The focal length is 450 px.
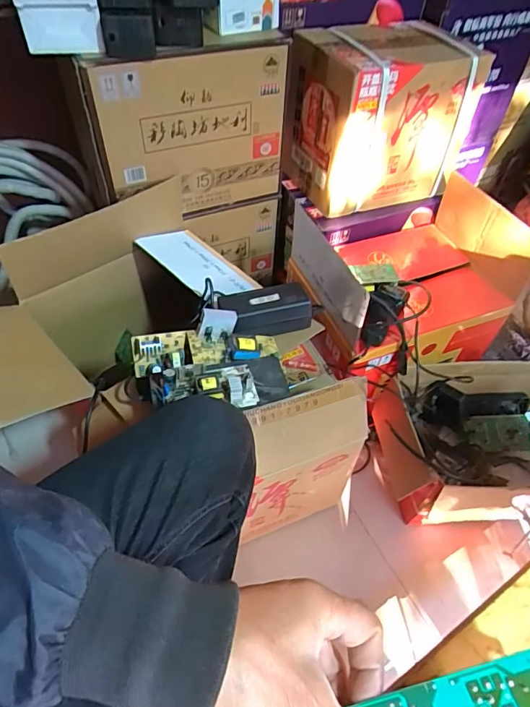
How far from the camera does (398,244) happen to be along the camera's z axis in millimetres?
1085

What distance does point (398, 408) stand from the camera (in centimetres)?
83.8

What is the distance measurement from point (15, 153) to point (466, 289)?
1.090m

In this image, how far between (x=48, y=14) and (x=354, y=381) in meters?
0.709

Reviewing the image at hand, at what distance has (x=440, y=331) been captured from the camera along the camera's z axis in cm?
87.0

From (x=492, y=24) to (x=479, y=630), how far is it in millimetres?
1197

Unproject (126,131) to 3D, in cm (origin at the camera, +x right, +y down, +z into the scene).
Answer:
(-24.8, -39.9, 81.5)

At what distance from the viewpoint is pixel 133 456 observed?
0.450 meters

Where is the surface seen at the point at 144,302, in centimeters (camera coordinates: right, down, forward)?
(-27.1, -11.4, 101.9)

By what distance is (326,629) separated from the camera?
9.85 inches

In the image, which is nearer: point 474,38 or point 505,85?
point 474,38

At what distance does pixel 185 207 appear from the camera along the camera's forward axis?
0.980m

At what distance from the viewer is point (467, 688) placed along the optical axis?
0.249m

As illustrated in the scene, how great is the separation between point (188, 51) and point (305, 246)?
0.382 meters

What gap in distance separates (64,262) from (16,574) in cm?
74.6

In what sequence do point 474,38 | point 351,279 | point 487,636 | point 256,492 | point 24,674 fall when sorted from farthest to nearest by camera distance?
point 474,38, point 351,279, point 256,492, point 487,636, point 24,674

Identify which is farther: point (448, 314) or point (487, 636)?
point (448, 314)

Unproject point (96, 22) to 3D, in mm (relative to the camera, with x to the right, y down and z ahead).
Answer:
(-262, -514, 706)

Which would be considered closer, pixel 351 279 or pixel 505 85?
pixel 351 279

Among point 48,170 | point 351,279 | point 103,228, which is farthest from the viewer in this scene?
point 48,170

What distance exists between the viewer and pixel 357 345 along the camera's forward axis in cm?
80.5

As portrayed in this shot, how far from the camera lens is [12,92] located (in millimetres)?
987

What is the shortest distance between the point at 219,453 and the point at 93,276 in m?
0.601
